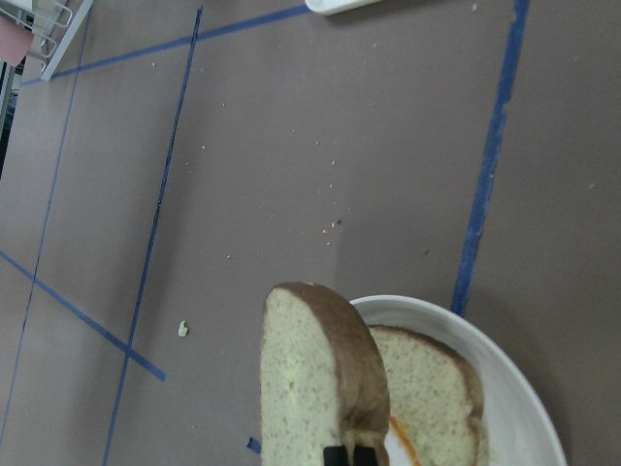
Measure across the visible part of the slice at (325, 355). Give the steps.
Physical size ≈ 5.9 cm
Edge pixels: (325, 287), (325, 448)
Size in the image = 448 - 287 = 161 px
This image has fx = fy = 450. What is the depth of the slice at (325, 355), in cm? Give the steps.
Depth = focal length × physical size / size in the image = 450 × 5.9 / 161 = 16.5 cm
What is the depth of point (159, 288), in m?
0.528
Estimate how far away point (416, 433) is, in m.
0.258
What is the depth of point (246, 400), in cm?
40.2
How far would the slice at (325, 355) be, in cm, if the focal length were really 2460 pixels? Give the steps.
Depth = focal length × physical size / size in the image = 2460 × 5.9 / 161 = 90.1 cm
